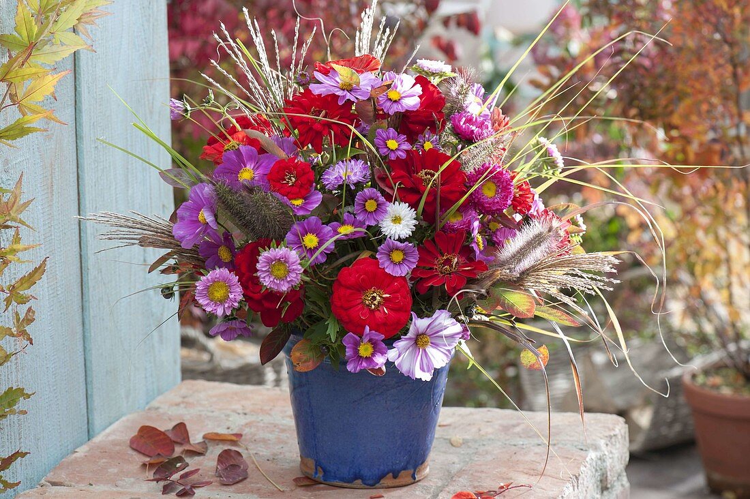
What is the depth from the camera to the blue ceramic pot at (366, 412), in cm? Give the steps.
Edge pixels: (288, 379), (447, 379)
Physical size across the line of sight ≈ 16.6 cm
Size in the image = 447 - 288 = 159 px
Focal length ≈ 1960 px
Distance from the camera = focal length * physical size / size in the image = 1960 * 16.6 / 159 = 204.6 cm
